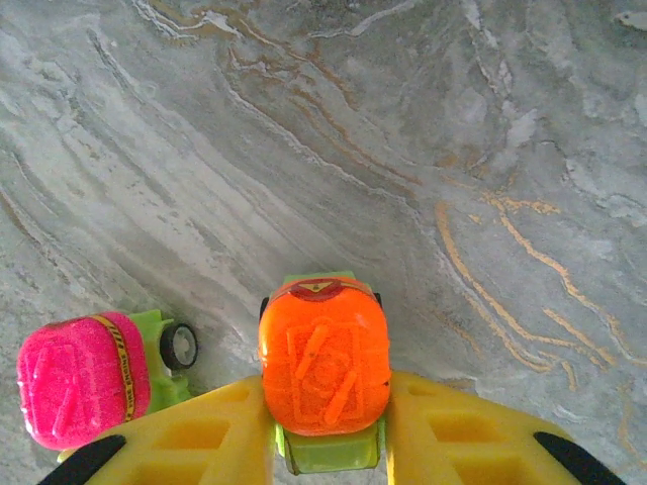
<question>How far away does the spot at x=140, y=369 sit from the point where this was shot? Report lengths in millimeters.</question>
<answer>Approx. 96 millimeters.</answer>
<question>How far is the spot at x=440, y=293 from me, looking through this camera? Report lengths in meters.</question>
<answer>Approx. 0.106 meters.</answer>
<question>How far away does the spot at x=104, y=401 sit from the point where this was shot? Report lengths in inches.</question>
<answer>Approx. 3.4 inches.</answer>
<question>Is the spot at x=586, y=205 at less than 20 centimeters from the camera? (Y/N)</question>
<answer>Y.</answer>
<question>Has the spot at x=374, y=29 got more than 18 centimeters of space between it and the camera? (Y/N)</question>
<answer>N.</answer>
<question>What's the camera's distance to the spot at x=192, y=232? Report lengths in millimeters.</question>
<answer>Approx. 114 millimeters.</answer>
